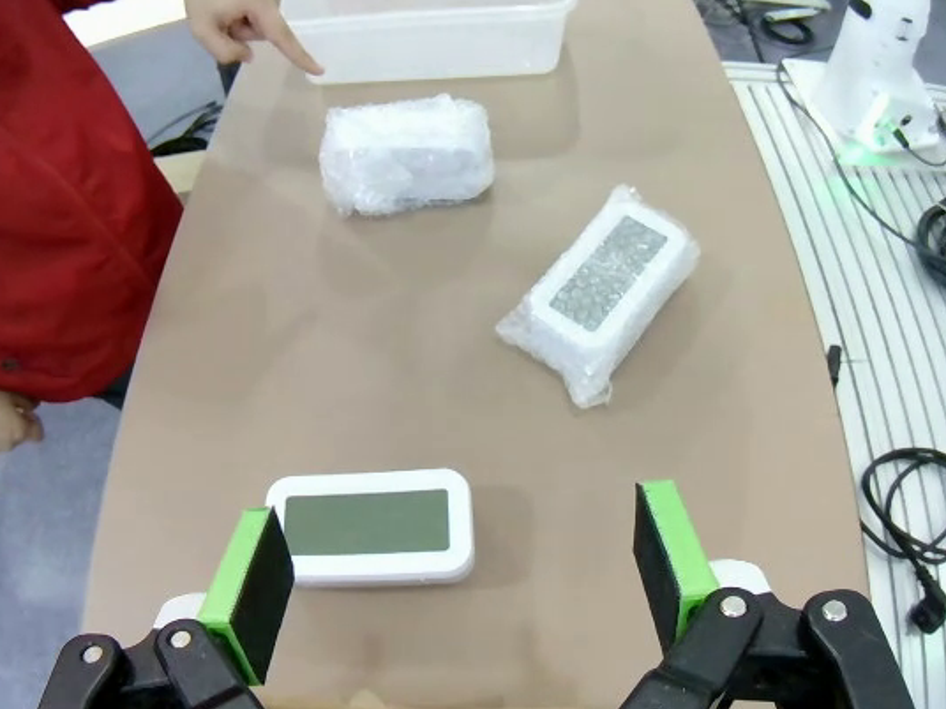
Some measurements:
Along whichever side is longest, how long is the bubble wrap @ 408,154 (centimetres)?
I'd put the bubble wrap @ 408,154 at 15 cm.
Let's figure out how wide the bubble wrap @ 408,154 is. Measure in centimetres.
Around 10 cm, I'd say.
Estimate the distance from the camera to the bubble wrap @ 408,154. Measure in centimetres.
It's about 53 cm away.
